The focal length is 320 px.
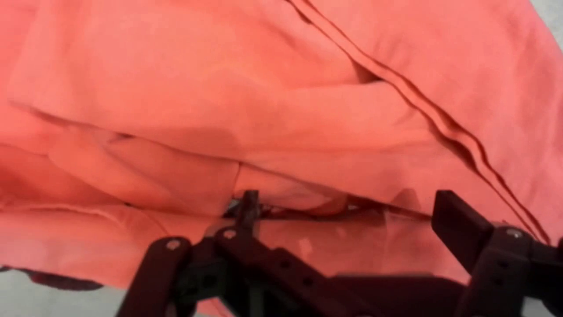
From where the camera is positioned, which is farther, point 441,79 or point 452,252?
point 441,79

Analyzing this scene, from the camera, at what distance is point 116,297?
0.672ft

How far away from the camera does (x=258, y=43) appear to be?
17.8 centimetres

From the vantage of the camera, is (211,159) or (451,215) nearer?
(451,215)

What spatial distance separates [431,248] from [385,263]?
0.100ft

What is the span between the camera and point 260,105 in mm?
170

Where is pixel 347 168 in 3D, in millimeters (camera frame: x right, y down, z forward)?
(35, 5, 176)

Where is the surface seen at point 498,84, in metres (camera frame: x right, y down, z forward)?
(0.127, -0.044, 0.190)

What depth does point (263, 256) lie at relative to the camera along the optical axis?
9.6cm

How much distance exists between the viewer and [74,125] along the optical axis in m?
0.18

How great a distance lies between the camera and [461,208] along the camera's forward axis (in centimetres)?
13.5

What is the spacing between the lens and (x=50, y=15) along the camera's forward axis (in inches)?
6.47

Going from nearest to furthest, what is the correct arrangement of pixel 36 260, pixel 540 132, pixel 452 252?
pixel 452 252, pixel 36 260, pixel 540 132

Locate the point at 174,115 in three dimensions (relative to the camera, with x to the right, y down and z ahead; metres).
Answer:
(-0.055, -0.023, 0.164)

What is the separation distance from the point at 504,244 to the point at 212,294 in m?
0.10

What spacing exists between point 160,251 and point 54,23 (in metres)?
0.14

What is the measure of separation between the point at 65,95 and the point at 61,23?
3.8 cm

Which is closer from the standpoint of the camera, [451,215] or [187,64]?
[451,215]

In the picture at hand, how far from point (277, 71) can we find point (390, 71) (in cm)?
6.3

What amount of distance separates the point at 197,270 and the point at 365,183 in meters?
0.10

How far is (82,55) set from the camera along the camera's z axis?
16.5 cm

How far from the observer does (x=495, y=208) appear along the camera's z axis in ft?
0.64

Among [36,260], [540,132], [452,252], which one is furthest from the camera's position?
[540,132]
